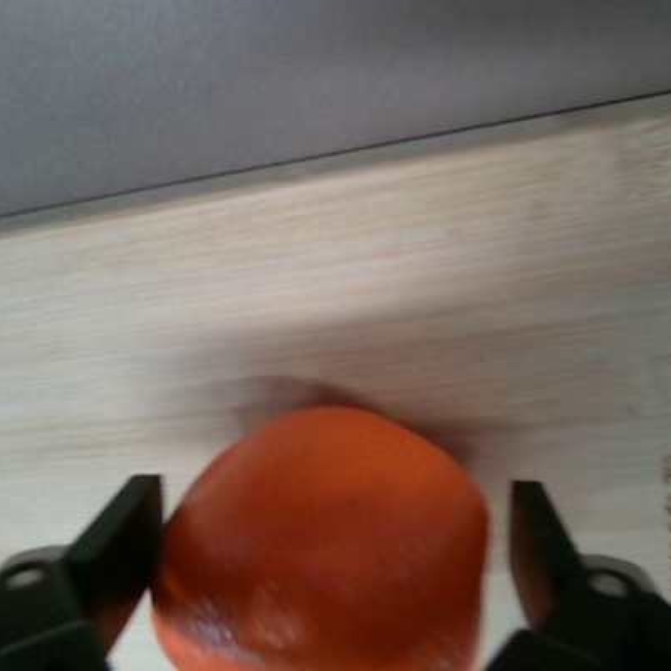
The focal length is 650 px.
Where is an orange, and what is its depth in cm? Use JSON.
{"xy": [322, 549], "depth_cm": 11.5}
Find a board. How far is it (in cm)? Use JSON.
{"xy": [571, 294], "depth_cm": 14.1}
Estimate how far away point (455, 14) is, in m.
0.13
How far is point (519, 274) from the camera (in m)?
0.14
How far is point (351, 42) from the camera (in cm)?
13.5
